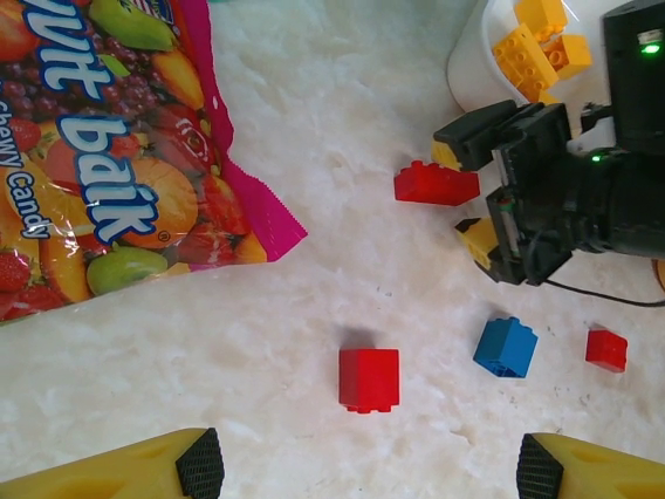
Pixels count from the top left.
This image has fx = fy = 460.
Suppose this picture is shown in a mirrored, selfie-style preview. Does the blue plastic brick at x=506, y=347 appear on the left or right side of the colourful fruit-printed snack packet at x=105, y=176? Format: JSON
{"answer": "left"}
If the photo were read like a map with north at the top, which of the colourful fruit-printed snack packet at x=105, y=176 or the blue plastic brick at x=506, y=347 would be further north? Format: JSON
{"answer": "the colourful fruit-printed snack packet"}
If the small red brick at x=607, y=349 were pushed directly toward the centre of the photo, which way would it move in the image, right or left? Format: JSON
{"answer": "left"}
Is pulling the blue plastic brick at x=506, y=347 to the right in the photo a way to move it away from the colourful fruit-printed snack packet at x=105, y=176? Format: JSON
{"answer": "yes"}
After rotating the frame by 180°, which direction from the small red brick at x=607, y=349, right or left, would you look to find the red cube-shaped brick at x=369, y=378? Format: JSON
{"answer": "right"}
